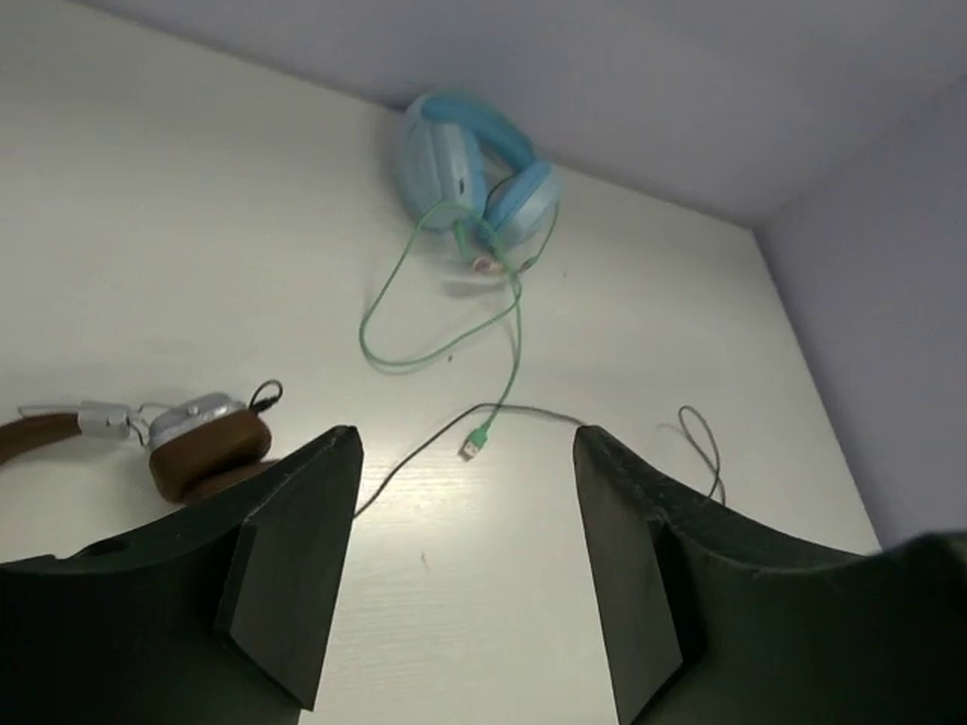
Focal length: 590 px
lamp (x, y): no lamp in this image
lateral correction for the earcup at pixel (204, 438): left
